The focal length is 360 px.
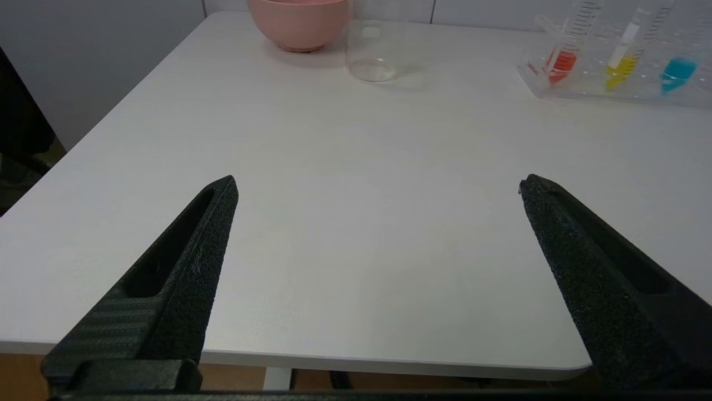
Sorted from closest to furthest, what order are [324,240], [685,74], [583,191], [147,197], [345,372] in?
[345,372] < [324,240] < [147,197] < [583,191] < [685,74]

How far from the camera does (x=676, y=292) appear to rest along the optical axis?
0.236ft

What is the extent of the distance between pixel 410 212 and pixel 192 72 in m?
0.34

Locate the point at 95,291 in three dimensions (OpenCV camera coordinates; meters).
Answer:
(-0.166, 0.061, 0.230)

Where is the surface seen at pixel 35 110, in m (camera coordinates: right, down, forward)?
(-0.790, -0.217, 0.885)

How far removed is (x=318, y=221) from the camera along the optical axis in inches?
11.16

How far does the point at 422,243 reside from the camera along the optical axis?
0.897ft

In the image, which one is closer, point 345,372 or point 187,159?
point 345,372

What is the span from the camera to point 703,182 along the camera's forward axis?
342mm

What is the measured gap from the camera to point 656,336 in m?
0.07

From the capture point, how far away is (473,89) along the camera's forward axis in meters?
0.45

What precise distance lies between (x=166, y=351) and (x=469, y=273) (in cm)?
22.1

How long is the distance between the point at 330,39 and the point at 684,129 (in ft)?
1.46

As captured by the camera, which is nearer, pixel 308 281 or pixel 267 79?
pixel 308 281

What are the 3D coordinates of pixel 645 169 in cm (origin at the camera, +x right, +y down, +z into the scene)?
(29.1, -2.9, 35.3)

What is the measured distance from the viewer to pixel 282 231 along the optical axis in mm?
275

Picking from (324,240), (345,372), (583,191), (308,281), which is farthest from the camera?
(583,191)

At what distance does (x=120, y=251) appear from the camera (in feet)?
0.83

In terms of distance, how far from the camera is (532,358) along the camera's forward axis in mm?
211

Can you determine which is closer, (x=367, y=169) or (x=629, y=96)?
(x=367, y=169)

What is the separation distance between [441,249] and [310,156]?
153 mm

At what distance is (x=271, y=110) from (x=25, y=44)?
65.9 cm
